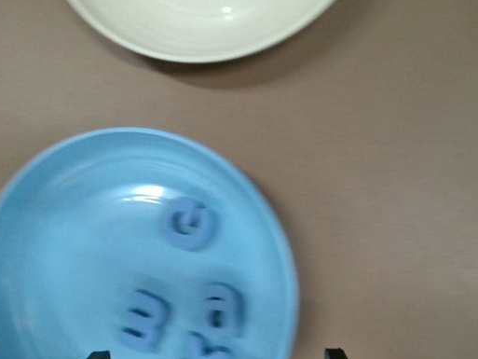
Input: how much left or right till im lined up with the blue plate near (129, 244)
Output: left 0.062 m
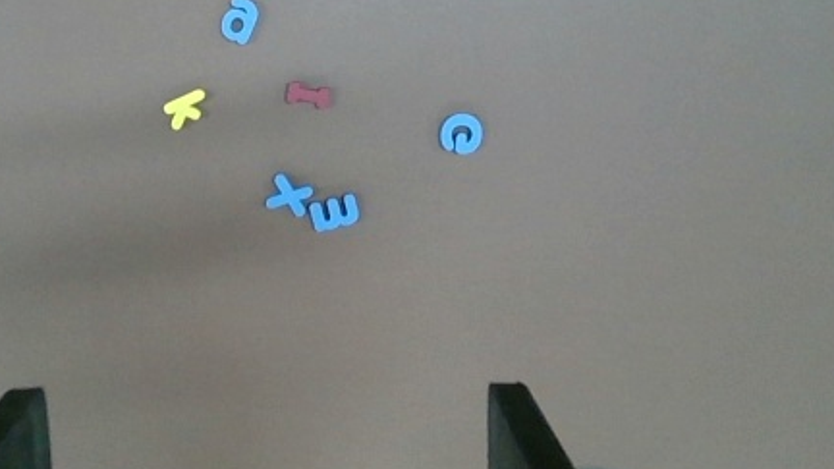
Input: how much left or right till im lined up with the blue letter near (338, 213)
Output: right 0.030 m
